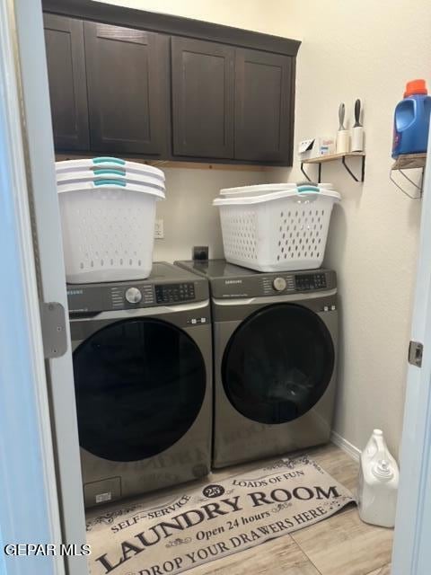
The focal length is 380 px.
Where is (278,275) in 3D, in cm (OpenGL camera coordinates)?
(29, 6, -177)

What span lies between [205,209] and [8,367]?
6.37 feet

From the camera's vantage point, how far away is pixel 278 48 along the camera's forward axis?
80.7 inches

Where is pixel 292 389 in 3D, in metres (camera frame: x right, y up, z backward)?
(0.38, -0.50, -1.88)

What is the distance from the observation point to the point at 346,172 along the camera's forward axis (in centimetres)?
187

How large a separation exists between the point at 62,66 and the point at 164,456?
1.76m

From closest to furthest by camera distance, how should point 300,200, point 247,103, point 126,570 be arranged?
point 126,570
point 300,200
point 247,103

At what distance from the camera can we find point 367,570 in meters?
1.34

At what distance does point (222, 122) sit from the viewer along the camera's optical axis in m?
2.02

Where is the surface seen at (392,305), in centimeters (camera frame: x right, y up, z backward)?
(78, -8, -169)

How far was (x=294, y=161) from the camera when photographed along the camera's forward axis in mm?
2215

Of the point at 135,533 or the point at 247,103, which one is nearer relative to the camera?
the point at 135,533

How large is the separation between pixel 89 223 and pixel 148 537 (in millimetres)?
1229

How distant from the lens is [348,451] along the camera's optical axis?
6.55ft

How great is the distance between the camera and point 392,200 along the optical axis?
1.63 m

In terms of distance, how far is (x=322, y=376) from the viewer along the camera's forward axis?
1919 mm

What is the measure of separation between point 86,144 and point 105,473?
4.78 feet

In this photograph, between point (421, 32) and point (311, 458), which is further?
point (311, 458)

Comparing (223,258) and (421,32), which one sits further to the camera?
(223,258)

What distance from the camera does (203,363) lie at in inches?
65.0

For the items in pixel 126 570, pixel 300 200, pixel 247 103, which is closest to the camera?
pixel 126 570

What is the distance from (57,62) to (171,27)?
0.56 metres

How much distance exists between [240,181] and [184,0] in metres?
1.01
